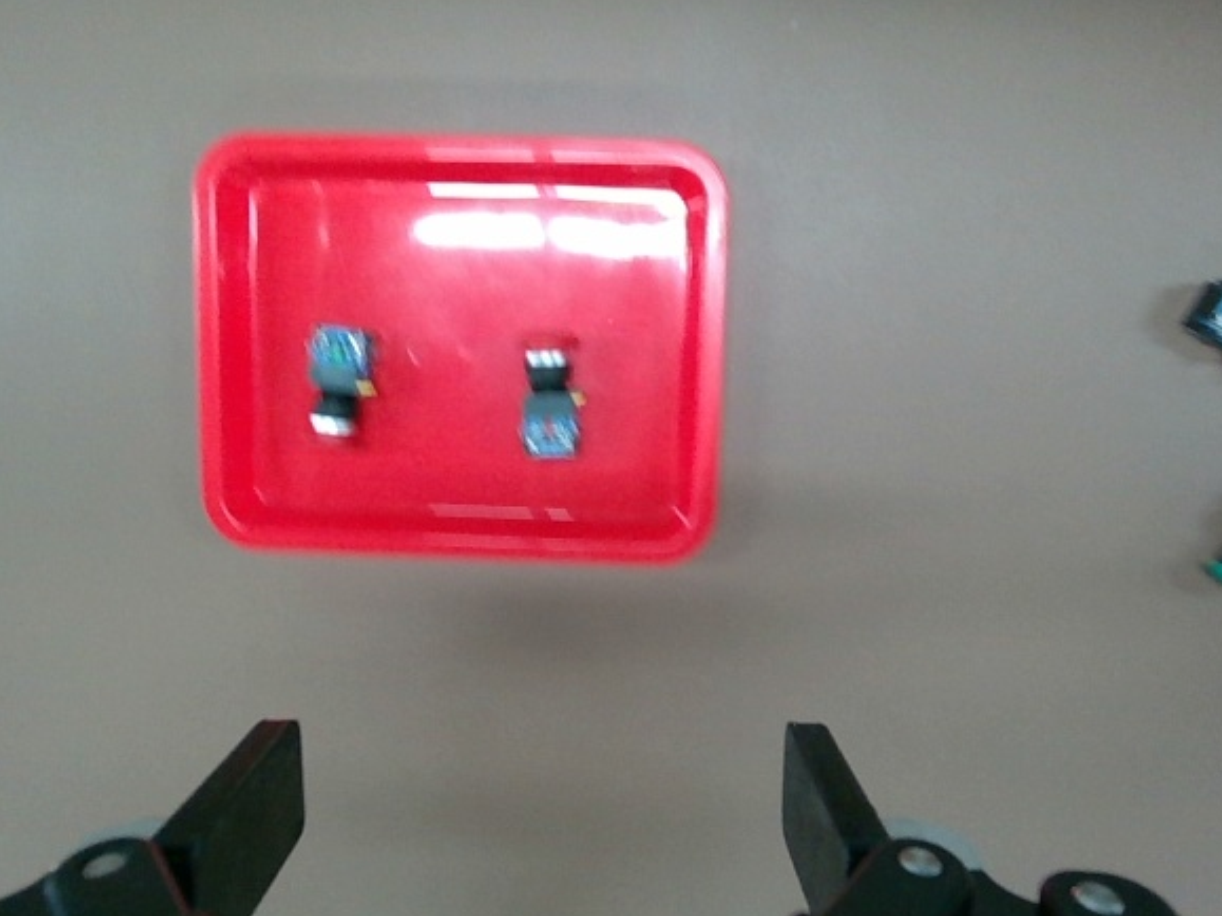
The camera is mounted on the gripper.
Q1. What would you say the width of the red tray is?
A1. ~0.330 m

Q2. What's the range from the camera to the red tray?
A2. ~0.534 m

